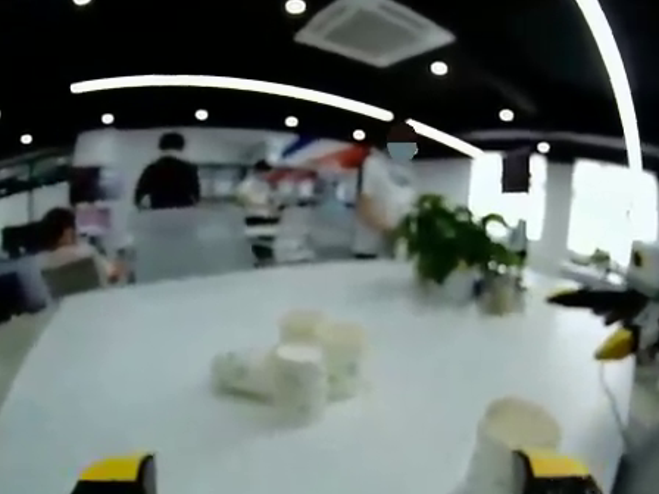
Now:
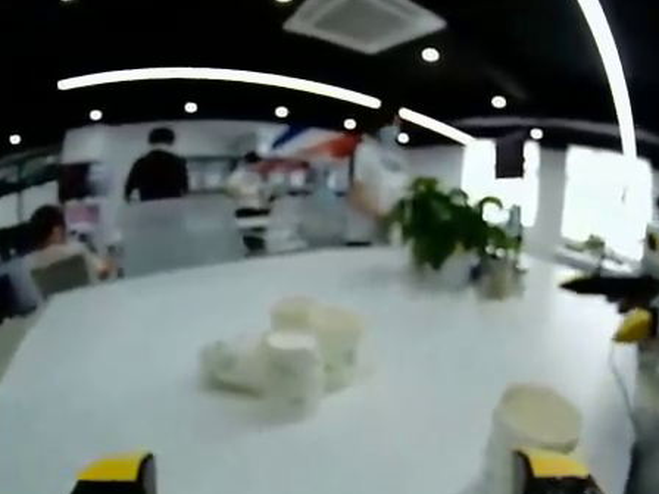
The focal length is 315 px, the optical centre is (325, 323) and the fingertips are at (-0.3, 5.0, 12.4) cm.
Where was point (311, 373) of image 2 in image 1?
[315, 384]
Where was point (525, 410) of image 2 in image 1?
[510, 422]
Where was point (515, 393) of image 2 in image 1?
[500, 407]
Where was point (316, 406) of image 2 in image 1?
[321, 414]
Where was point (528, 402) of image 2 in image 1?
[514, 415]
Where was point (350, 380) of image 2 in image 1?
[353, 390]
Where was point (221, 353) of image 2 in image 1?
[232, 364]
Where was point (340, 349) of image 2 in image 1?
[343, 361]
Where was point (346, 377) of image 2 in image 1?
[349, 388]
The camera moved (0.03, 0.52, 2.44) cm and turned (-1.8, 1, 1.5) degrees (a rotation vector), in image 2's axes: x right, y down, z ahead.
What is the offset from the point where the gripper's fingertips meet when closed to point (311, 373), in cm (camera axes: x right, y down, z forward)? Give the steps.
In image 1: (315, 384)
Lens distortion: small
With the camera's turn undone = (315, 384) rotated by (1.8, -1, -1.5) degrees = (311, 374)
Shift in y = 374 − 373 = 1 px, too small to triangulate
Depth ≈ 30.3 cm
Right of the camera = (x − centre x) × depth / focal length = (311 − 325) × 30.3 / 315 = -1.3 cm
Down from the camera = (y − centre y) × depth / focal length = (373 − 323) × 30.3 / 315 = 4.8 cm
Offset = (right, down, depth) − fingertips = (-1.3, 4.8, 30.3) − (-0.3, 5.0, 12.4) = (-1.0, -0.2, 17.9) cm
Is that point where the fingertips would close? no
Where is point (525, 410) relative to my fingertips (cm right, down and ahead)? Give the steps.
In image 1: (510, 422)
Lens distortion: too large to triangulate
Depth ≈ 18.3 cm
Right of the camera ≈ 14.1 cm
Down from the camera ≈ 6.2 cm
Offset = (right, down, depth) − fingertips = (14.1, 6.2, 18.3) − (-0.3, 5.0, 12.4) = (14.4, 1.2, 5.9) cm
Is that point where the fingertips would close? no
